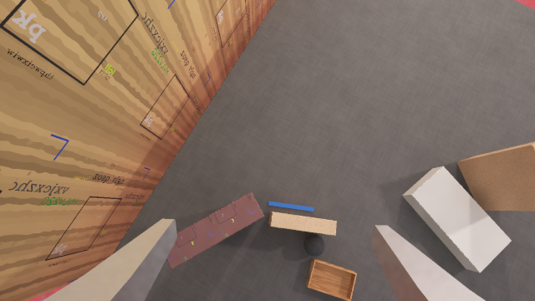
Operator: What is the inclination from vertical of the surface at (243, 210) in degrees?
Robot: 90°
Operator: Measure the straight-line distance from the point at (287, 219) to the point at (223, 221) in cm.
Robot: 19.5cm
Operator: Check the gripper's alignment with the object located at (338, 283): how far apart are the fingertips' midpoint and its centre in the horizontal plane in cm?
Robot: 19.7cm
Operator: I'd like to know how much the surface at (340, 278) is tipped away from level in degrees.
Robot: 0°
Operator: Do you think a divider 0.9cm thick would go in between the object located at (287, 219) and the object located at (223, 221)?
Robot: yes
